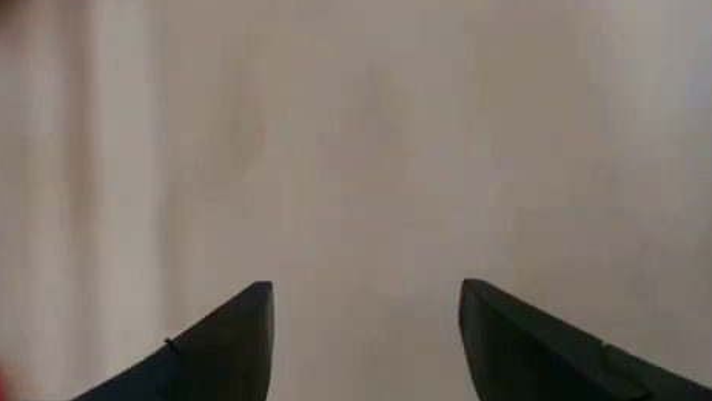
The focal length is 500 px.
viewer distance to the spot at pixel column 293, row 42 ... 23.1 centimeters
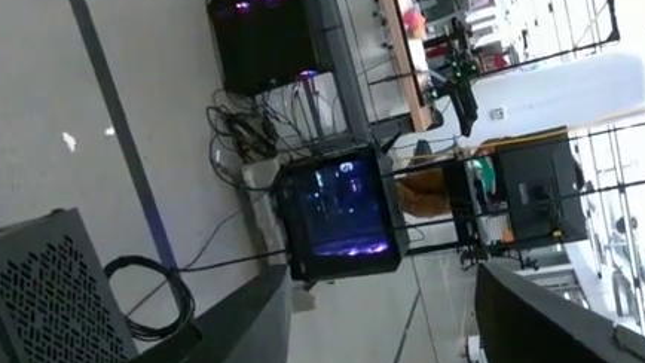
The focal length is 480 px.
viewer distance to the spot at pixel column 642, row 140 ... 349.9 centimeters
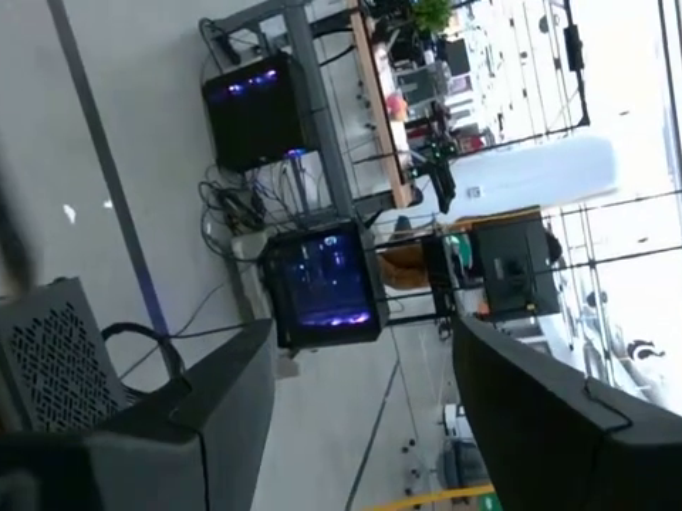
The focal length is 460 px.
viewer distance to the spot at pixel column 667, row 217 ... 357.7 centimeters
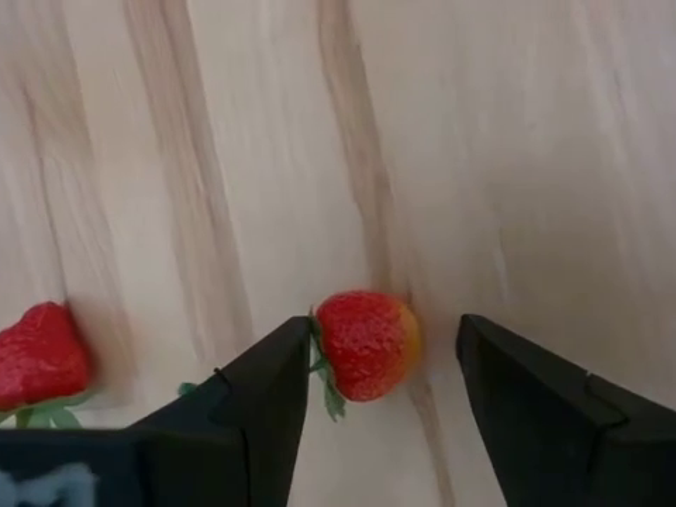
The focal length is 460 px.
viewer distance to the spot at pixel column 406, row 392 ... 11.8 centimeters
